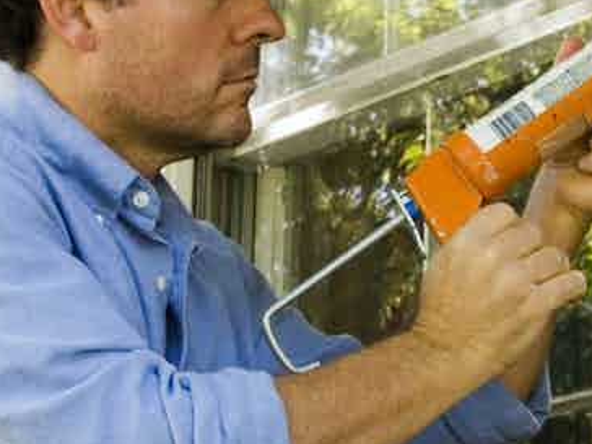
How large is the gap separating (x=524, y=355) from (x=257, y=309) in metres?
0.30

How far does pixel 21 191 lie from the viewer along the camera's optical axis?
1977 millimetres

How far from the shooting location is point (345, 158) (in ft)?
9.93

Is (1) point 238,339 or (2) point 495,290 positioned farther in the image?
(1) point 238,339

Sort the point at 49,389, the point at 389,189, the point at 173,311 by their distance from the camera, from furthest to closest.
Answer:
the point at 389,189, the point at 173,311, the point at 49,389

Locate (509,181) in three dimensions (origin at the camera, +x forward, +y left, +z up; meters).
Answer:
(2.06, -0.20, 0.04)

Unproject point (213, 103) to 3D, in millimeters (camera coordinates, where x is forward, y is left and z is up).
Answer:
(2219, 80, 117)

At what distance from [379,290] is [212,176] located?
346 millimetres

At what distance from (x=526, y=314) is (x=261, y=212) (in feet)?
4.01

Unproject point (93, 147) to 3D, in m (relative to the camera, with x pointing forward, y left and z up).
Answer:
(2.15, 0.19, 0.07)

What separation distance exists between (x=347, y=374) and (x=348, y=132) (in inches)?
44.8

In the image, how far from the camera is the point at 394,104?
2.95 metres

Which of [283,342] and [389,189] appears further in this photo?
[389,189]

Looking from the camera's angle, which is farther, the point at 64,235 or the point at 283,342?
the point at 283,342

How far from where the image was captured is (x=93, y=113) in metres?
2.24

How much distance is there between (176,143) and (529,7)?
689mm

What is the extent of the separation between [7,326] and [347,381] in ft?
0.95

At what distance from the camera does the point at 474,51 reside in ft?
9.26

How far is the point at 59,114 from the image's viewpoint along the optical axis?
218 cm

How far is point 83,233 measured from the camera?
6.75 ft

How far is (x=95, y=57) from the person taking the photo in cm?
224

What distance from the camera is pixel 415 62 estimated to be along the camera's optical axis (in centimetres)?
289

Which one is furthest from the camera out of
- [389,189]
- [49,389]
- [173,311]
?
[389,189]
